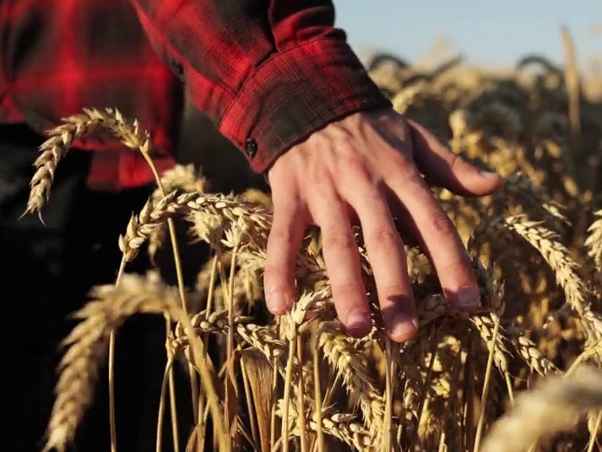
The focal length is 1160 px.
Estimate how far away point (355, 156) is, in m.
0.661
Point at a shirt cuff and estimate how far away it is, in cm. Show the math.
Location: (295, 98)
Edges: (225, 134), (360, 65)
Size in pixels = sqrt((360 - 225)^2 + (134 - 65)^2) = 152 px
Physical size: about 9.2 cm
Distance from the camera = focal length * physical size / size in pixels = 1160 * 9.2 / 152 = 70.2 cm
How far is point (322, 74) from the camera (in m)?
0.699
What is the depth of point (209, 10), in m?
0.744
